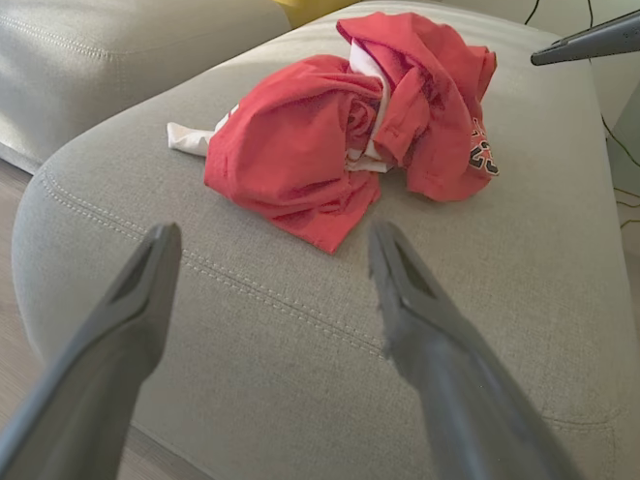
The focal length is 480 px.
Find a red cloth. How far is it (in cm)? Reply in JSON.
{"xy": [301, 120], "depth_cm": 34.4}
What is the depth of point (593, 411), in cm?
29.3
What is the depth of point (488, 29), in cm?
94.2
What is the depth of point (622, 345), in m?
0.331
